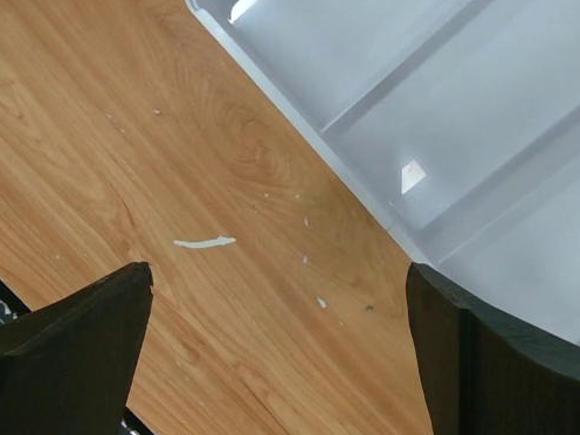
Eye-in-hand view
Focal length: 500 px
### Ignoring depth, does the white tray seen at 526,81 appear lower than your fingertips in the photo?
No.

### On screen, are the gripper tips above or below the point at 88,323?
In the frame, the gripper tips are above the point at 88,323.

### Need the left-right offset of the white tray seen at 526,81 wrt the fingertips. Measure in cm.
11.4 cm to the right or so.

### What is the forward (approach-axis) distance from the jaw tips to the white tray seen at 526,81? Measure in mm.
About 117 mm, forward only.

